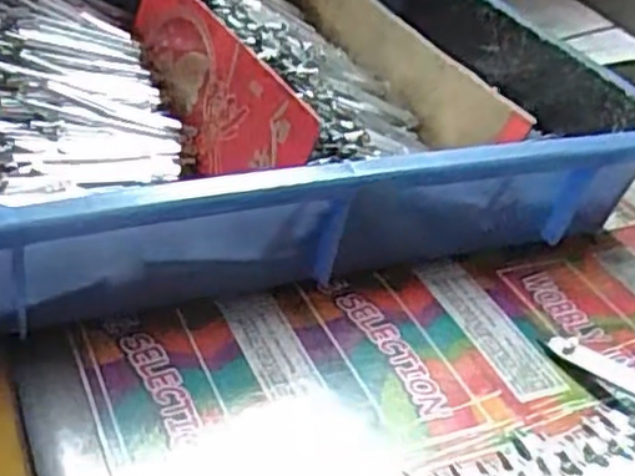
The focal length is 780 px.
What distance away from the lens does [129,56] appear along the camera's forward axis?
0.499 metres

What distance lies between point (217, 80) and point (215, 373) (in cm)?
17.8

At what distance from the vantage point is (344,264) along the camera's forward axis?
411 mm

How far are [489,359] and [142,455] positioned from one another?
0.580 ft

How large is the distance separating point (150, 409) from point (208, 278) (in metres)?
0.074

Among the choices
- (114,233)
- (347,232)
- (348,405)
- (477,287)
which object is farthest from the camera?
(477,287)

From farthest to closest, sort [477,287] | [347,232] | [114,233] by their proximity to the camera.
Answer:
1. [477,287]
2. [347,232]
3. [114,233]

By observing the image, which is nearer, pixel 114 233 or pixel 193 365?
pixel 114 233

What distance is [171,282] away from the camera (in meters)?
0.364

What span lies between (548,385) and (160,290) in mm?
189

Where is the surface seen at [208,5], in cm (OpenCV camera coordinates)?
(-6.7, -14.2, 47.2)

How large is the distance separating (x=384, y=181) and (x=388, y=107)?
11.1 cm

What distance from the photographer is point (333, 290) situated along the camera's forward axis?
0.405 metres

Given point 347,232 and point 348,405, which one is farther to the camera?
point 347,232

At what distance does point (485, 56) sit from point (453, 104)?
127mm

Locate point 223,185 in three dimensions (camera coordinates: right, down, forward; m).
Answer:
(-0.040, -0.023, 0.330)

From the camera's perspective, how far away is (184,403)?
1.094ft

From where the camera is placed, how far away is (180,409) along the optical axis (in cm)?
33.1

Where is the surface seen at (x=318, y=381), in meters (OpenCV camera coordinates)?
(0.000, 0.066, 0.361)

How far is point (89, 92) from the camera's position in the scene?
1.477 feet

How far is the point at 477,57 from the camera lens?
0.570 meters

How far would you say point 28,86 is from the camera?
1.419 feet
